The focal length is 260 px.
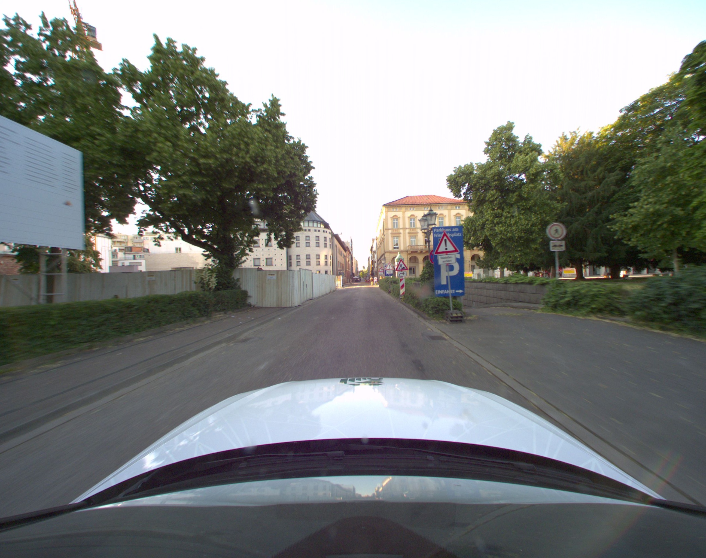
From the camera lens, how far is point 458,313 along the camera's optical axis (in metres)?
8.45

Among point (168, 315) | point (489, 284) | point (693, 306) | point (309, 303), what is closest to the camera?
point (693, 306)

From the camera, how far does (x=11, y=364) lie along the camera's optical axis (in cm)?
464

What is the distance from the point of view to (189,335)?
23.7ft

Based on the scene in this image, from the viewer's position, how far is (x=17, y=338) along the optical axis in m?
4.75

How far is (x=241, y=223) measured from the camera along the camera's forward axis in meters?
15.4

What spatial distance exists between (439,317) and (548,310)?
394cm

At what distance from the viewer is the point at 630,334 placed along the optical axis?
565cm

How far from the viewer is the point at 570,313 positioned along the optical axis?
27.5 ft

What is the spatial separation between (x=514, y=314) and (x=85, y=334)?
11.9 m

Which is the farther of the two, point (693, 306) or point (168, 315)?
point (168, 315)

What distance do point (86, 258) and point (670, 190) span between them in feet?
193

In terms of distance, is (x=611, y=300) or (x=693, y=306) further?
(x=611, y=300)

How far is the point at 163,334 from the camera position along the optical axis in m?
7.36

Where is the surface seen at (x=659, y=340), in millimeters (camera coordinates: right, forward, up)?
(5765, 5060, -1195)

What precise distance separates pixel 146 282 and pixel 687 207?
29.2 metres

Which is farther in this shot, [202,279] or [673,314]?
[202,279]

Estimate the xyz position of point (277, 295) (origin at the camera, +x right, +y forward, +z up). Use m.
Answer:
(-4.44, 14.53, -0.97)

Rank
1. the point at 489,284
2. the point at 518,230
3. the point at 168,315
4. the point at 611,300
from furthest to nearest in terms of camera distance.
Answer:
the point at 518,230 → the point at 489,284 → the point at 168,315 → the point at 611,300

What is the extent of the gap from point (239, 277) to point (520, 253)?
19.6 meters

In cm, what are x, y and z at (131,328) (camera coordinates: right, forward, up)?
(-607, 707, -134)

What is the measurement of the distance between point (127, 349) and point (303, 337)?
3846 millimetres

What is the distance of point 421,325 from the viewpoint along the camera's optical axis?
8.44 m
